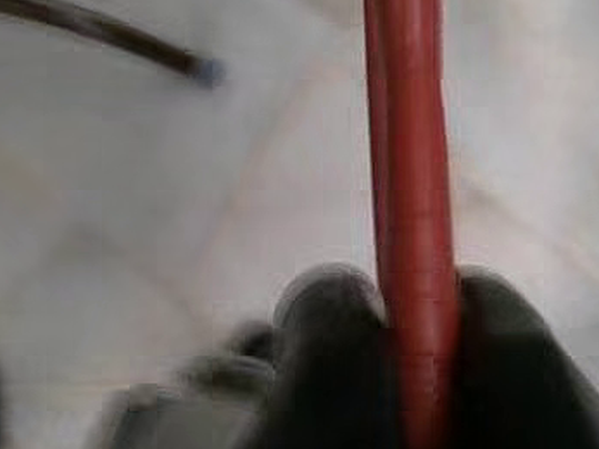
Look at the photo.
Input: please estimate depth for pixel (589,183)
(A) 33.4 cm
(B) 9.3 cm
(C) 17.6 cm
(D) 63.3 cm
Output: (D)
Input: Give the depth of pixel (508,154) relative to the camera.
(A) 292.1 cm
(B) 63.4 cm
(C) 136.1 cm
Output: (B)
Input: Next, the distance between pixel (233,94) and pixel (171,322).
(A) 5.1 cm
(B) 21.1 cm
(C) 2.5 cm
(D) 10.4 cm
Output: (B)
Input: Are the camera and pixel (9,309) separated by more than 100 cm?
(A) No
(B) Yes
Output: (A)
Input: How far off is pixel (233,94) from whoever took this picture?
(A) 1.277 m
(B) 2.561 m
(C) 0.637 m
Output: (C)
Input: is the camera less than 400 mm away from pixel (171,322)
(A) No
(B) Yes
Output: (A)
